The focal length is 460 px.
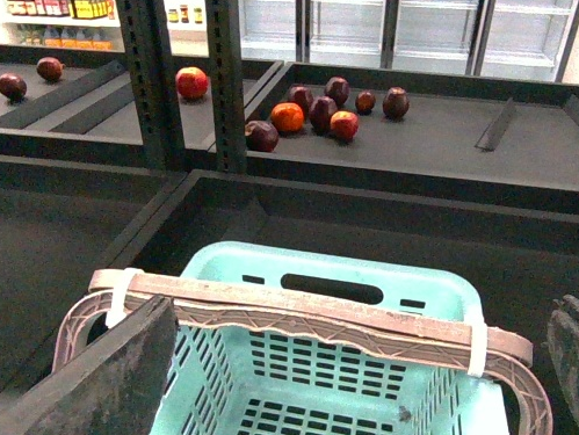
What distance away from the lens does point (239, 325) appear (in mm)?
269

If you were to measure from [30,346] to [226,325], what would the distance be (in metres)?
0.410

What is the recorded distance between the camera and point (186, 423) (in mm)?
439

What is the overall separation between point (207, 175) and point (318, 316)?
2.245 feet

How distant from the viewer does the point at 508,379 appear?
0.785ft

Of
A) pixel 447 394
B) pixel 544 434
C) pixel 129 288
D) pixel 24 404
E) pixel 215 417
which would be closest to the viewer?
pixel 24 404

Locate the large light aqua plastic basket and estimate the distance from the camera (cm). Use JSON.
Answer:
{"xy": [435, 287], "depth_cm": 45.4}

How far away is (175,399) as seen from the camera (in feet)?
1.370

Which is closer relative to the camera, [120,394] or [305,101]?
[120,394]

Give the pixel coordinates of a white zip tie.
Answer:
[477, 350]

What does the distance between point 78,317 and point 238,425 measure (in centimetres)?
27.9

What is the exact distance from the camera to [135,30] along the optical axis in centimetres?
79.8

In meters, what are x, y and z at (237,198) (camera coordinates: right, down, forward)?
(-0.100, -0.036, 0.904)

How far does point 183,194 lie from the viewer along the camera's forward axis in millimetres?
849

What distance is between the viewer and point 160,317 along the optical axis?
0.097m

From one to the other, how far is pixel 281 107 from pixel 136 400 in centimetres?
121.4

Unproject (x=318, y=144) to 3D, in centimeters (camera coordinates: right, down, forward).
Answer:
(7.8, -19.4, 122.4)

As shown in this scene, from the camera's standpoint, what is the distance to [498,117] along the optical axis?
1308mm

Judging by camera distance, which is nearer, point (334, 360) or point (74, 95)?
point (334, 360)
